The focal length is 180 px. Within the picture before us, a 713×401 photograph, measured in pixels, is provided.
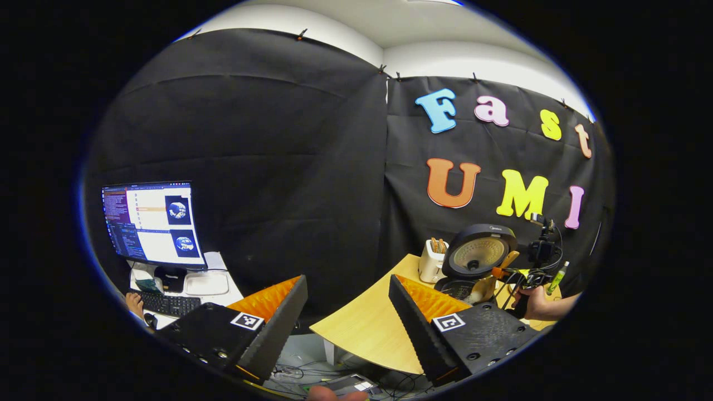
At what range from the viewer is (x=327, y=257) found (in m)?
0.915

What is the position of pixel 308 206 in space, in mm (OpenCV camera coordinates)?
(-219, 12, 785)

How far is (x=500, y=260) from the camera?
38.6 centimetres

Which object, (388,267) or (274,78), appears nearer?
(274,78)

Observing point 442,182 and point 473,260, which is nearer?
point 473,260

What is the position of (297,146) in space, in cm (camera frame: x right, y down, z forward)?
(-24.9, -27.5, 68.0)

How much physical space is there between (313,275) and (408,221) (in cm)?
65.9

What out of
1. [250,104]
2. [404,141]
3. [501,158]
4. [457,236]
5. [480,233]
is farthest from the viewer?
[404,141]

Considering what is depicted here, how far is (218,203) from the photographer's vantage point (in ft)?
1.706

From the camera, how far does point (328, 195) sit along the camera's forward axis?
2.767 feet

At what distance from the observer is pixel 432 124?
90.0cm

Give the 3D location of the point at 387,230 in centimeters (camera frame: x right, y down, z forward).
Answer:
(19.8, 19.7, 112.2)

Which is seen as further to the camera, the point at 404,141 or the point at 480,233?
the point at 404,141

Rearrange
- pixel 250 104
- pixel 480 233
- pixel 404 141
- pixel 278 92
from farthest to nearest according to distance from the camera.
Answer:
pixel 404 141, pixel 278 92, pixel 250 104, pixel 480 233

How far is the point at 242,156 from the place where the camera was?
540 mm

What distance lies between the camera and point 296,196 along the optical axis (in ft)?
2.422

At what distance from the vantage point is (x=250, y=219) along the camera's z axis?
2.041 ft

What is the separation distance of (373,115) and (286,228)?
32.77 inches

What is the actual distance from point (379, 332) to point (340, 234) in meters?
0.619

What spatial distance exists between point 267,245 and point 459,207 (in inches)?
39.23

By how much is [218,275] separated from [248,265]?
207 mm

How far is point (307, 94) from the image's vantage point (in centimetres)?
63.0

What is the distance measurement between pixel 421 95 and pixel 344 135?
0.626 metres
